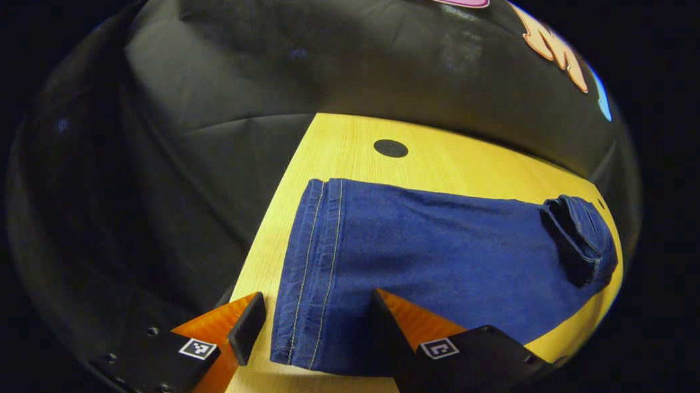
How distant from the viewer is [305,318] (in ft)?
0.443

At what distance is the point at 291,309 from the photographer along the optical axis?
0.139 metres

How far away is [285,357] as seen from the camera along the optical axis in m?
0.109

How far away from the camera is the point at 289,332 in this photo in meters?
0.125

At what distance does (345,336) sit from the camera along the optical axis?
130 millimetres

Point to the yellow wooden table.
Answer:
(353, 144)

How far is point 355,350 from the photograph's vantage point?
0.121m

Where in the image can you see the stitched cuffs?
[310, 271]

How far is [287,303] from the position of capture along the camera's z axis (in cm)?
14.2
